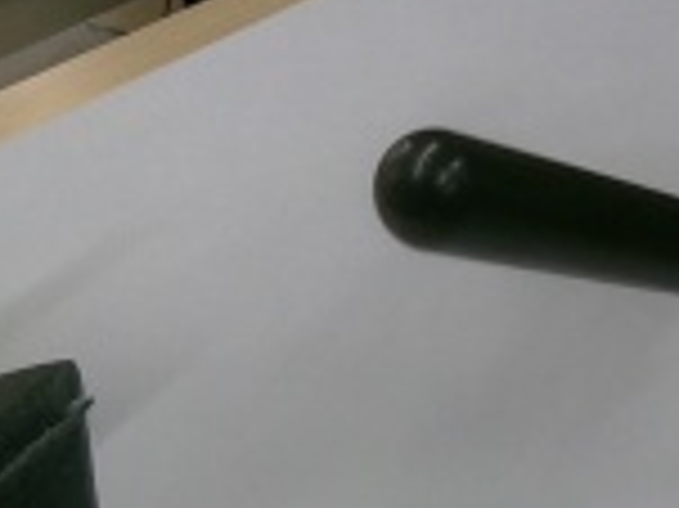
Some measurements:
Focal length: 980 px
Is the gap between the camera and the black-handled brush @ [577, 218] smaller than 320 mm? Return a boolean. True
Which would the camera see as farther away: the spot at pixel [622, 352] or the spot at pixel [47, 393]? The spot at pixel [622, 352].
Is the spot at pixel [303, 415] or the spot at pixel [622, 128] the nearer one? The spot at pixel [303, 415].
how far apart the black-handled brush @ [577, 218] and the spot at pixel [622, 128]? Approx. 311 mm.
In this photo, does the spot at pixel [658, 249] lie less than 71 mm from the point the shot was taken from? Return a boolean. False
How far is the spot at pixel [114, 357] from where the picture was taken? Approx. 334 mm.
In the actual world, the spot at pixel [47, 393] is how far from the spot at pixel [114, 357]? Approx. 252 mm.
